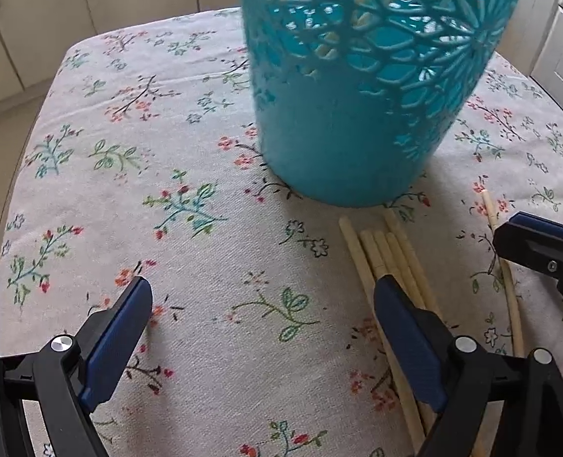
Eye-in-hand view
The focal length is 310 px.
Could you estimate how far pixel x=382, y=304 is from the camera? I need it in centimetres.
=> 10.8 cm
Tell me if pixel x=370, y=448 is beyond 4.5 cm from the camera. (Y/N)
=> Y
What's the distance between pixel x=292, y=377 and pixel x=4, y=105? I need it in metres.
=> 1.386 m
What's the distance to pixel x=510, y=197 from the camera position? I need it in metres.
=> 0.151 m
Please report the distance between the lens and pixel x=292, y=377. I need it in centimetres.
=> 11.0 cm
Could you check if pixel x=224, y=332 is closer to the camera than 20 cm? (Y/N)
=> Y
